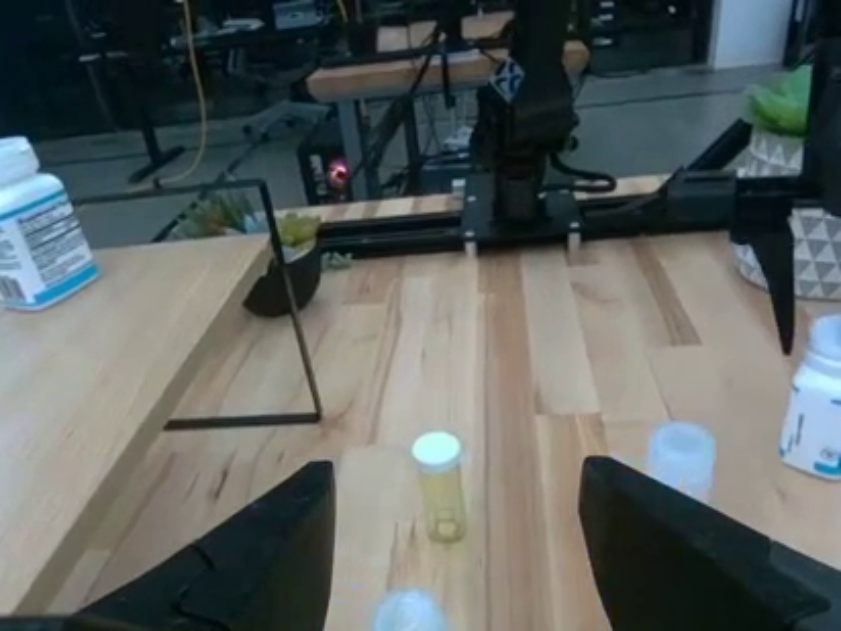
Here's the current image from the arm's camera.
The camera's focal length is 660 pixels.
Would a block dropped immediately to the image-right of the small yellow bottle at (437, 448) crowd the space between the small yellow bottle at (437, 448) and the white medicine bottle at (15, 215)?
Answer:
no
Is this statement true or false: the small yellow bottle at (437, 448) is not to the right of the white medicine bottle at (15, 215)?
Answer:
false
